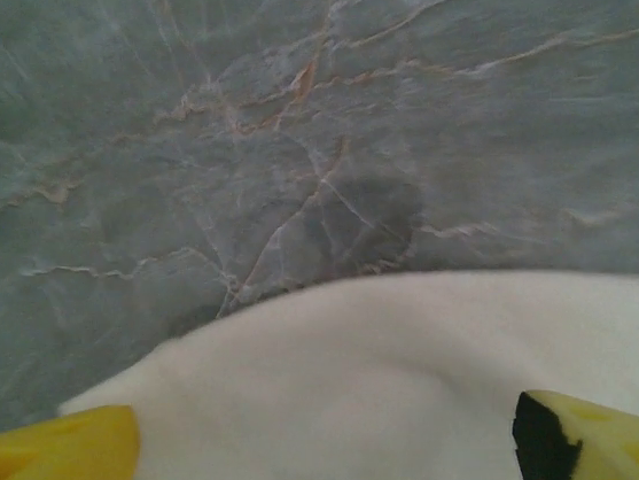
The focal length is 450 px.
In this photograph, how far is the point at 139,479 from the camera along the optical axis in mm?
115

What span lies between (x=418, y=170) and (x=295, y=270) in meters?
0.038

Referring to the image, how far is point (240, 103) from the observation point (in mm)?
110

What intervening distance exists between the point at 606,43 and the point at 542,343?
7.0cm

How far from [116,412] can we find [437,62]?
102 mm

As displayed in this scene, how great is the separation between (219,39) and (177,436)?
10.0 cm

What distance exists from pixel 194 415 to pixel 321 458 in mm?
34

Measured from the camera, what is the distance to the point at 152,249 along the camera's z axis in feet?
0.371

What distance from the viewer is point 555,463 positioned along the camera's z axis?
0.077m

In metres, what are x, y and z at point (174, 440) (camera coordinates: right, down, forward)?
(-0.037, 0.051, 0.114)

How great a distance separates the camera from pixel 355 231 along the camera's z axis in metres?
0.108

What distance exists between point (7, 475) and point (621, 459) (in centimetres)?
9.4

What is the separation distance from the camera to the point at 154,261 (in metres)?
0.113

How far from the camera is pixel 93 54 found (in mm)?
113

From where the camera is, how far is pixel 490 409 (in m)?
0.107

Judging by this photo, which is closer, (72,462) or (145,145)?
(72,462)

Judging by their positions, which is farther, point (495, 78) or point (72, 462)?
point (495, 78)

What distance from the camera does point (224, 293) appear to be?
0.112 meters

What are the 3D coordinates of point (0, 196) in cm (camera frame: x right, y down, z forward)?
(-8.3, -1.1, 11.6)

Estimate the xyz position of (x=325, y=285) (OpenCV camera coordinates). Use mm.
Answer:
(1, 11, 109)
